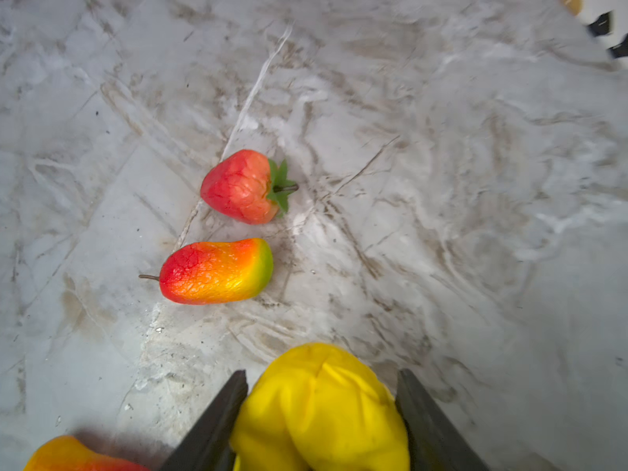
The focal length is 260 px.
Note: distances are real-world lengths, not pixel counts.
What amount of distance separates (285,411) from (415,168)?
233 millimetres

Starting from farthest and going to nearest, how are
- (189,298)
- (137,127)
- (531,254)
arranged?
1. (137,127)
2. (531,254)
3. (189,298)

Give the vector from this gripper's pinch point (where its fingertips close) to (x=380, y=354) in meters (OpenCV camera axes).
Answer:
(0.050, 0.038, 0.111)

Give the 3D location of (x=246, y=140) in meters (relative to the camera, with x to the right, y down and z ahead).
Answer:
(-0.066, -0.087, 0.260)

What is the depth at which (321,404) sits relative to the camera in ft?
0.26

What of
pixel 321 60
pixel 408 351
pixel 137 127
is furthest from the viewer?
pixel 321 60

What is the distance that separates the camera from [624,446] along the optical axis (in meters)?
0.19

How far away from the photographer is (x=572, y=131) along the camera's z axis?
0.882ft

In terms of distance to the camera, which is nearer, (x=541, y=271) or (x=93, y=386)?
(x=93, y=386)

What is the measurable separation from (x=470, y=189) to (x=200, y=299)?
24.9 cm

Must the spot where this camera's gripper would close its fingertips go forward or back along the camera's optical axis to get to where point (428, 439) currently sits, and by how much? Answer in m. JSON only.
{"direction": "back", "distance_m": 0.027}

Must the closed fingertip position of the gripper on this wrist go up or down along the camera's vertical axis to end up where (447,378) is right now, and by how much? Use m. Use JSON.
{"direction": "down", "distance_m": 0.054}

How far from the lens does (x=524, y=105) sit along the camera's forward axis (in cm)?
27.7

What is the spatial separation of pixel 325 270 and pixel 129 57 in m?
0.30

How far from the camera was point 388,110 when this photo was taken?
0.895ft

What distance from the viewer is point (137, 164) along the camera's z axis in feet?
0.82

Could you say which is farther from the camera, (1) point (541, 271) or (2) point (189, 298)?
(1) point (541, 271)

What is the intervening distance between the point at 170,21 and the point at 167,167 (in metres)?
0.18

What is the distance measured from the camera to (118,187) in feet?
0.80

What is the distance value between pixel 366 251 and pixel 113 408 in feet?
0.71

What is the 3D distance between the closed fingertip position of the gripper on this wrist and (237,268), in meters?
0.11

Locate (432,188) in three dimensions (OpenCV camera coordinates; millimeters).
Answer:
(113, -42, 248)

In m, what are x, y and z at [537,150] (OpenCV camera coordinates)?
(0.228, -0.081, 0.261)

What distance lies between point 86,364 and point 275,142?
8.90 inches

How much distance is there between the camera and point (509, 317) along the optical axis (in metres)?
0.21

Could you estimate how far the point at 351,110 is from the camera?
27.2cm
